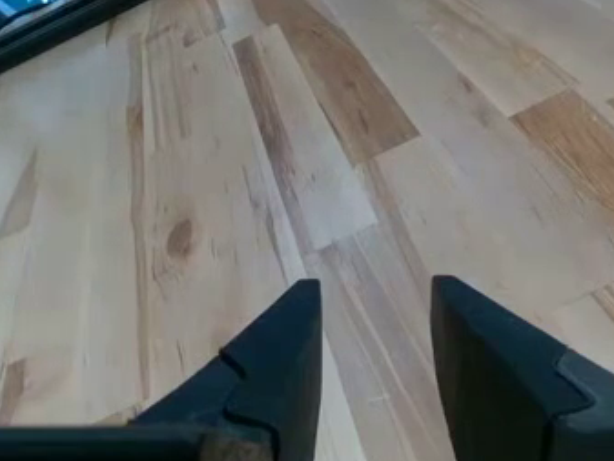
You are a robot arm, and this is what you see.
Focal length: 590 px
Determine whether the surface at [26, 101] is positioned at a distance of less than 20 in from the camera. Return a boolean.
false
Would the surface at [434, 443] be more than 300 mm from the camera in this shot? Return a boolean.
false
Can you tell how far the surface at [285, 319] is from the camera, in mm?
85 mm
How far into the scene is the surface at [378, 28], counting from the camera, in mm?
437 mm
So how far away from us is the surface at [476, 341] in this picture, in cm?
7.9 cm
